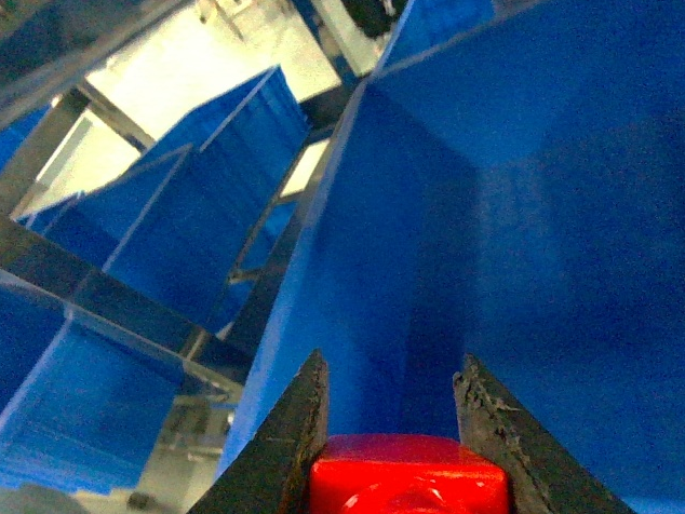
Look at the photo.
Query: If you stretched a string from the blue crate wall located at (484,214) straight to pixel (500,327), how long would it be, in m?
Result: It comes to 0.163 m.
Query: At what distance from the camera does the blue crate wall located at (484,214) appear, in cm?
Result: Estimated at 51.3 cm.
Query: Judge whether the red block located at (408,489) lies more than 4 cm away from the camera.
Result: yes
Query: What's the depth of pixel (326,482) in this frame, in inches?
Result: Estimated at 2.9 in.
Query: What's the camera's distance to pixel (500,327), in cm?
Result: I'd estimate 40.3 cm.
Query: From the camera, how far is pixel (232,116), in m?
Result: About 0.832 m from the camera.
